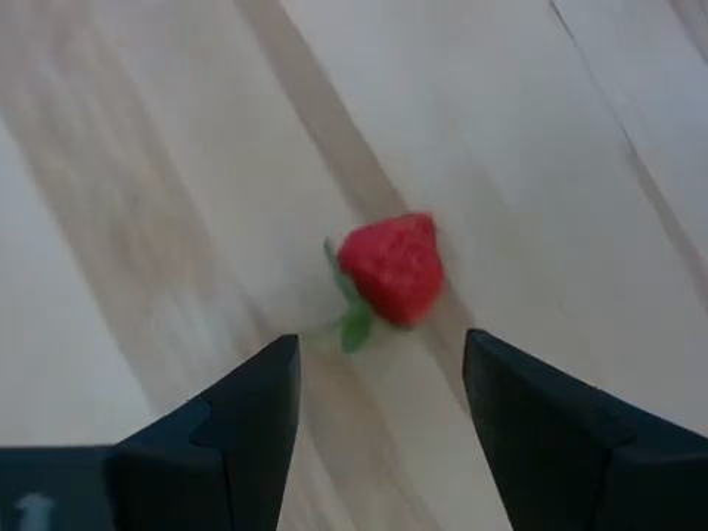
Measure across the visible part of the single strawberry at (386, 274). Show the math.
Physical span ~ 3.0 cm
Opposite edges: (376, 223), (396, 325)
Span in pixels = sqrt((396 - 376)**2 + (325 - 223)**2) = 104 px
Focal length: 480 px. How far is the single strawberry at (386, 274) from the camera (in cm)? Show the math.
Depth = focal length * physical span / span in pixels = 480 * 3.0 / 104 = 13.8 cm
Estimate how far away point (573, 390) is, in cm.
7.4
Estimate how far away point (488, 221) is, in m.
0.155
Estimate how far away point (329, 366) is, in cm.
15.7
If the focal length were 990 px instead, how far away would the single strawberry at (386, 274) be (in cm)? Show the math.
Depth = focal length * physical span / span in pixels = 990 * 3.0 / 104 = 28.6 cm
